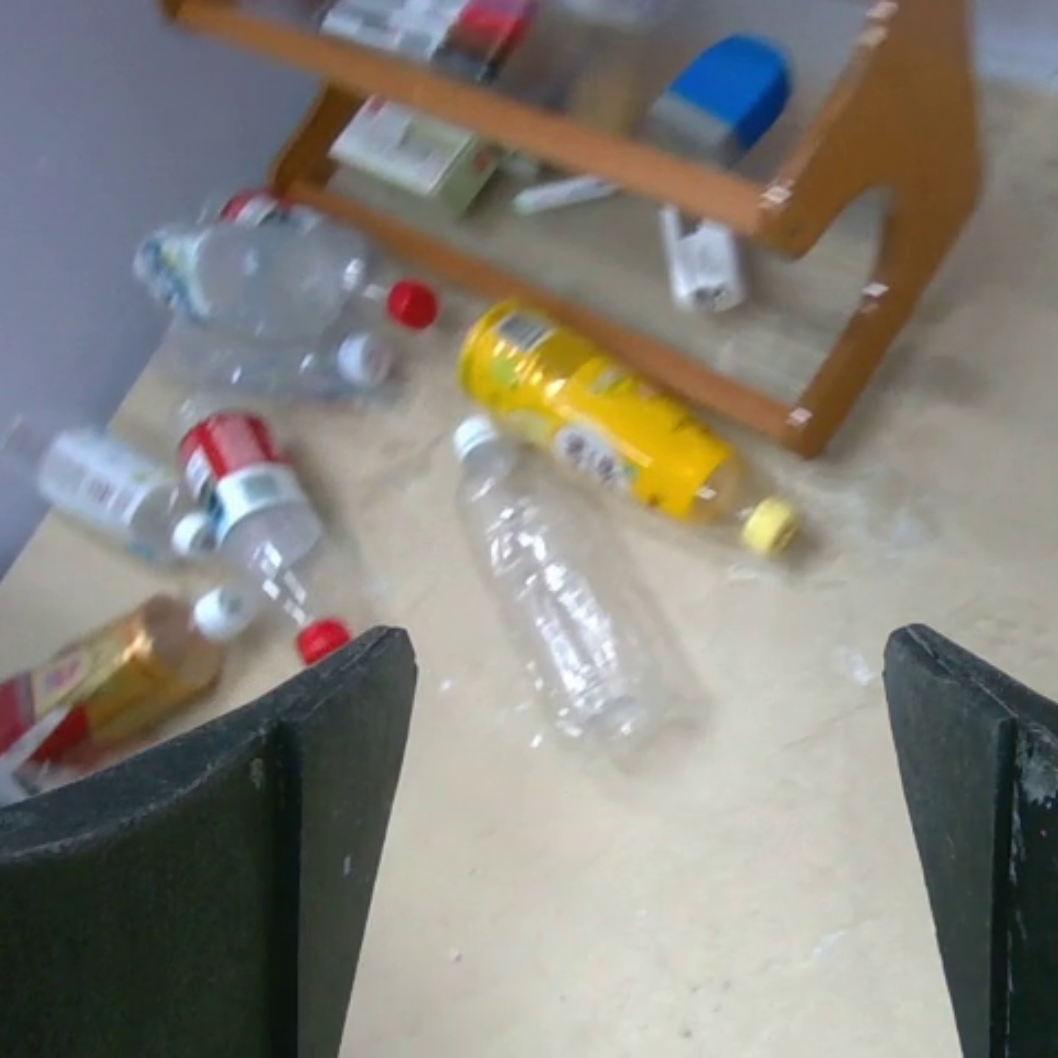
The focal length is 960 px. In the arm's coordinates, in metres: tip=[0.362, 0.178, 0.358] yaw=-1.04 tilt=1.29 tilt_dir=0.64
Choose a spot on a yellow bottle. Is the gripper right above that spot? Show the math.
Yellow bottle: pixel (538, 373)
Spot straight below the gripper: (923, 820)
Offset right in the picture ≈ -0.174 m
Offset up in the picture ≈ 0.239 m
Picture right, in the arm's axes = (cos(yaw), sin(yaw)) = (cos(-1.04), sin(-1.04)) = (0.506, -0.862)
Picture up, in the arm's axes = (-sin(yaw), cos(yaw)) = (0.862, 0.506)
Move = offset right × picture right + offset up × picture up = -0.174 × (0.506, -0.862) + 0.239 × (0.862, 0.506) = (0.118, 0.271) m
Target = tip + move = (0.362, 0.178) + (0.118, 0.271) = (0.480, 0.449) m
Distance to move = √(0.118² + 0.271²) = 0.296 m
Lined up (within 0.02 m)? 0.296 ≥ 0.02, so no
